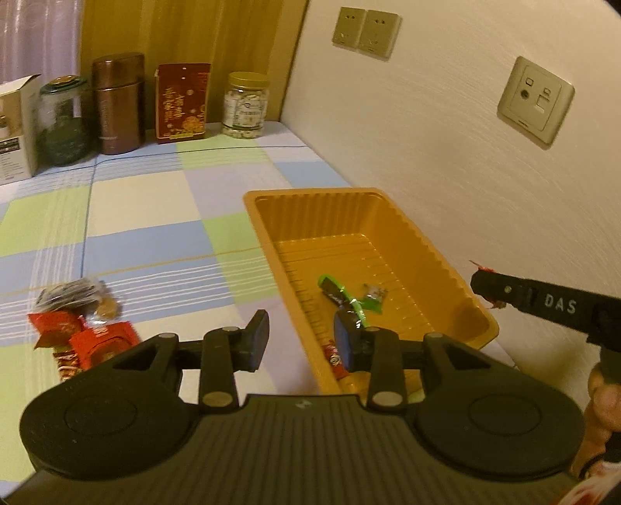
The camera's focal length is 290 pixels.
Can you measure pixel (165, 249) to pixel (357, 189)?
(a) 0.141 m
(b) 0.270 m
b
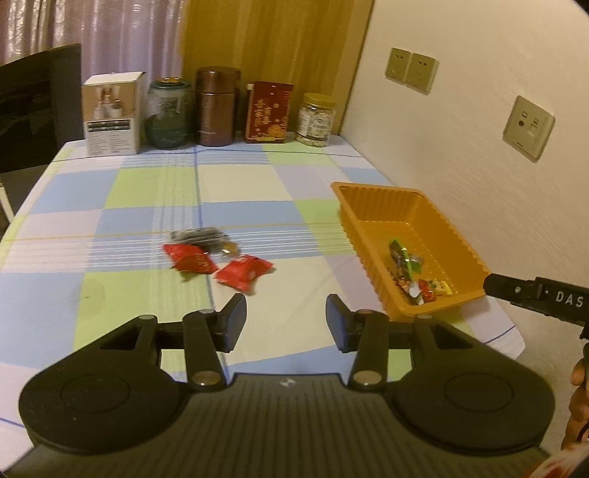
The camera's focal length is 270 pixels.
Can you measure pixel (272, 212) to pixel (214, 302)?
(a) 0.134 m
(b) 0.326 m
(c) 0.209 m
c
